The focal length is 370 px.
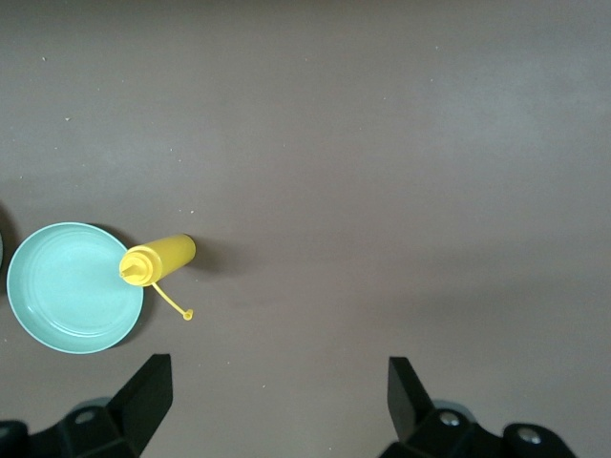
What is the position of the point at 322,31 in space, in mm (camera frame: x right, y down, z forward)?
(20, -283, 523)

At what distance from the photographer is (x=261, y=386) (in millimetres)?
583

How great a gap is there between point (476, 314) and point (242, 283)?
36.6cm

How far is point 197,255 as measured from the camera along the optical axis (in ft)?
1.83

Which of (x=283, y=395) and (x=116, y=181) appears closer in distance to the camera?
(x=116, y=181)

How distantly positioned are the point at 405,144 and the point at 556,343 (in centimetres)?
39.5

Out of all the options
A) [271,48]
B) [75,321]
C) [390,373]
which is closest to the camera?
[390,373]

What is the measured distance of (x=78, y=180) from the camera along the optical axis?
545mm

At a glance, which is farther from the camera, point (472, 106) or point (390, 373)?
point (472, 106)

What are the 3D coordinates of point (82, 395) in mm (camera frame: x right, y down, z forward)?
(-360, 263, 584)

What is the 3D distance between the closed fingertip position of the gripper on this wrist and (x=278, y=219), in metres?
0.40

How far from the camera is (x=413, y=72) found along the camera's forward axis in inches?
20.85

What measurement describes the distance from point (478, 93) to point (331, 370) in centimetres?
47.3

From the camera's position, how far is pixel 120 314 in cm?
55.6

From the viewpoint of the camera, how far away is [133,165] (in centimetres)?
54.3

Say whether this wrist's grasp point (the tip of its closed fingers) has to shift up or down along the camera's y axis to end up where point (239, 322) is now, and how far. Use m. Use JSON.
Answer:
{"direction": "down", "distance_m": 0.083}

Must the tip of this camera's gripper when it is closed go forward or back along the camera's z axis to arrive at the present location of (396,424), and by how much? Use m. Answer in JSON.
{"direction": "back", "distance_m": 0.029}

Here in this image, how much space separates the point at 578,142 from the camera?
542 mm

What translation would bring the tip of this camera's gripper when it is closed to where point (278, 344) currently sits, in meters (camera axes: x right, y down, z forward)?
(-0.035, 0.118, 0.410)

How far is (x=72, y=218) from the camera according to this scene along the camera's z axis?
21.73 inches

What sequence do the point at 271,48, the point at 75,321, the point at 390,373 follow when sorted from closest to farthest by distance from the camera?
the point at 390,373
the point at 271,48
the point at 75,321

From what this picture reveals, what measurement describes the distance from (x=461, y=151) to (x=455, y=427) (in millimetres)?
510

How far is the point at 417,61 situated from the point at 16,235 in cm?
65.0

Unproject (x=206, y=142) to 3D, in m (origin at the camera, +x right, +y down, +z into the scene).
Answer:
(-0.148, -0.129, 0.540)

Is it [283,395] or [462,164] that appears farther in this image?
[283,395]

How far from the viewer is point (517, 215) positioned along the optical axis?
0.55m

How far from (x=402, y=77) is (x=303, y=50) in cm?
14.8
